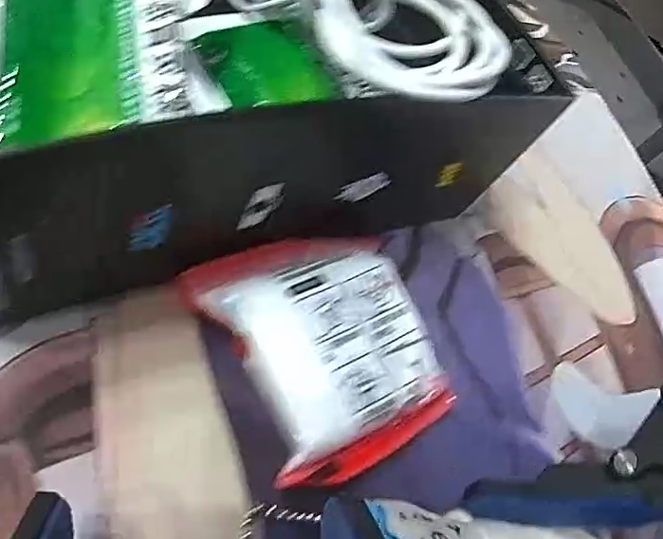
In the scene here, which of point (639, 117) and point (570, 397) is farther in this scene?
point (639, 117)

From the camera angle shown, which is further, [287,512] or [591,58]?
[591,58]

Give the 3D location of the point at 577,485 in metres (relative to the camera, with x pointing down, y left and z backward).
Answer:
(0.054, -0.069, -0.141)

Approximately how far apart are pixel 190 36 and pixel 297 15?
0.037m

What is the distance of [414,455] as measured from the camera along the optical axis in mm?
171

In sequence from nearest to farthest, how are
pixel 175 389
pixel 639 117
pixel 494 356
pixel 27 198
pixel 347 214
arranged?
pixel 27 198 < pixel 175 389 < pixel 347 214 < pixel 494 356 < pixel 639 117

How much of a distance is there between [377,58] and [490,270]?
0.107m

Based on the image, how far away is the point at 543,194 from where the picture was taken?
25.1cm

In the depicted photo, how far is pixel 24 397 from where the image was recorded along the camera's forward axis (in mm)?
135

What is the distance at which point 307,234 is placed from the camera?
0.572 ft

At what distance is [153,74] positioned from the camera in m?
0.137

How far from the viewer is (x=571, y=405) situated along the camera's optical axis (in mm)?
205

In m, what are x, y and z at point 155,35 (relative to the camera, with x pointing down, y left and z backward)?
(-0.063, 0.043, -0.141)

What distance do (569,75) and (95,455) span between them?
1.050 ft

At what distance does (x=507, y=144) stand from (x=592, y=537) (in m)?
0.120

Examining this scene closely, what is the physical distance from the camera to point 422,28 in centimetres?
20.6

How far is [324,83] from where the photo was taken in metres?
0.183

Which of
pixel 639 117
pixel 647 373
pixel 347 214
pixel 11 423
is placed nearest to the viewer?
pixel 11 423

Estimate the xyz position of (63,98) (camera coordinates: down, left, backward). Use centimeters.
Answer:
(-4.4, 6.3, -12.8)

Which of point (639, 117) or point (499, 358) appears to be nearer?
point (499, 358)

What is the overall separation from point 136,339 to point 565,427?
0.155 m

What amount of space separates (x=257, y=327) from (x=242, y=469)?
0.040 meters

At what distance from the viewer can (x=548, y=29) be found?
0.336 m
